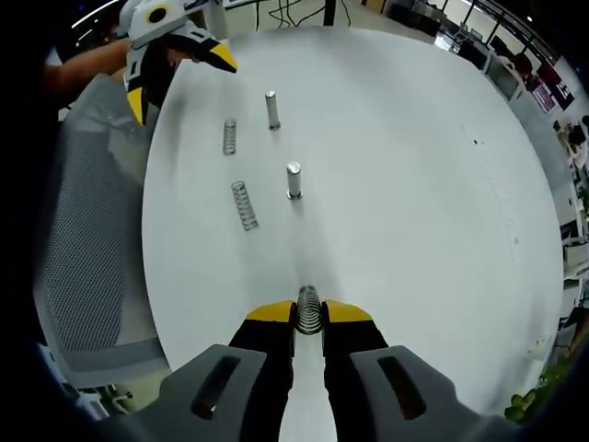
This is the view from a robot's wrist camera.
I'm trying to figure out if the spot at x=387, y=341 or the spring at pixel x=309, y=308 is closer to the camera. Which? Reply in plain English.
The spring at pixel x=309, y=308 is in front.
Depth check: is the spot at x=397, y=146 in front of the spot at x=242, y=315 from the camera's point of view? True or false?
false
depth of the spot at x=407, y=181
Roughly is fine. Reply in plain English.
The camera is 0.22 m from the spot at x=407, y=181.
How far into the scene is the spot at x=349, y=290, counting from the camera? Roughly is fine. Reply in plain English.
About 0.18 m.
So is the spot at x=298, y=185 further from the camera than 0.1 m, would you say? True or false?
true
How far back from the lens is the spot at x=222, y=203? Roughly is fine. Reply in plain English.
About 0.21 m.
